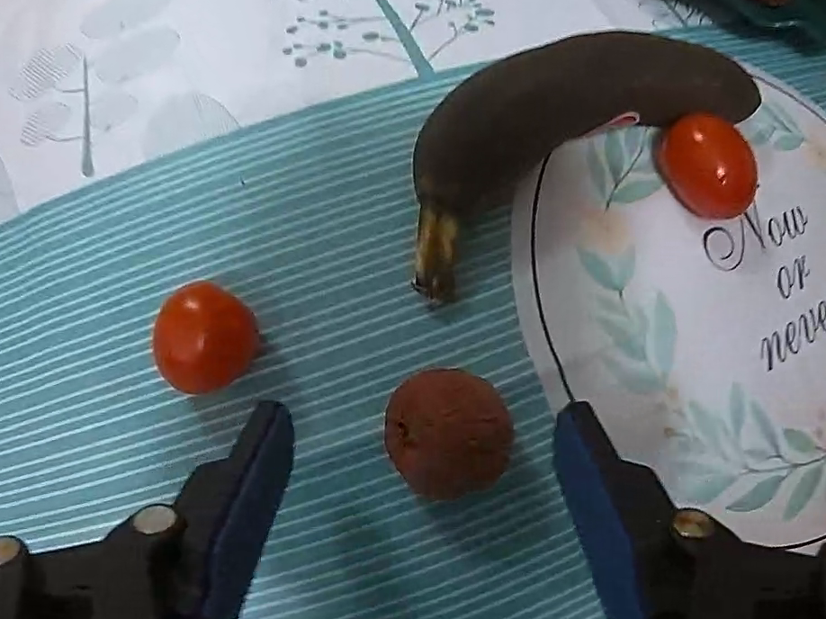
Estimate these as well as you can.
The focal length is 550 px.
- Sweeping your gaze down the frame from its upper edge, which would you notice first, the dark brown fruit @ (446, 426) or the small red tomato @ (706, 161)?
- The small red tomato.
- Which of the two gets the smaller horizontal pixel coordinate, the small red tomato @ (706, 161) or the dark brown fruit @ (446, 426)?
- The dark brown fruit.
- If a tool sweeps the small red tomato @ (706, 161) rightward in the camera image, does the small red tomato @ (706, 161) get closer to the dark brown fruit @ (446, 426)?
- No.
